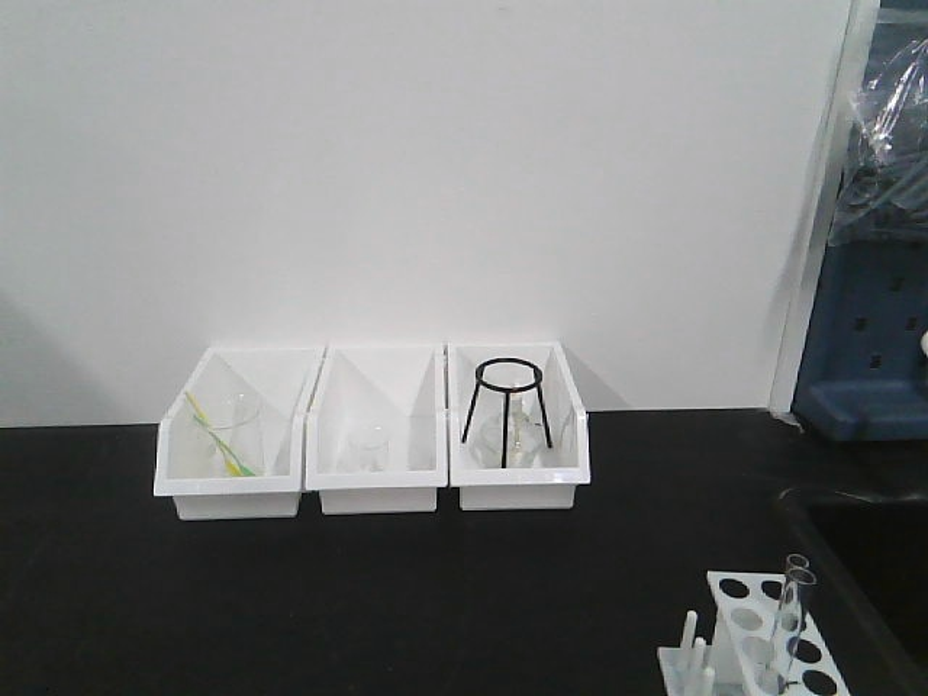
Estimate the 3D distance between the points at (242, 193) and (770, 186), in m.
0.658
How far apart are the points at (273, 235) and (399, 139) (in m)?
0.197
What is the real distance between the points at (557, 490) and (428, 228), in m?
0.359
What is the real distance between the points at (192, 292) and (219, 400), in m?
0.147
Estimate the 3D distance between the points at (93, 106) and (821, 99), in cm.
85.4
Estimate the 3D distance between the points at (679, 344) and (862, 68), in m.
0.387
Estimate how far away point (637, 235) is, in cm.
90.8
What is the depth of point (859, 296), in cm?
92.9
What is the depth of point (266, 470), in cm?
88.7
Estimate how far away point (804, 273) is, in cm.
93.5
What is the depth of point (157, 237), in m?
0.893
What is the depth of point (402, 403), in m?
0.985
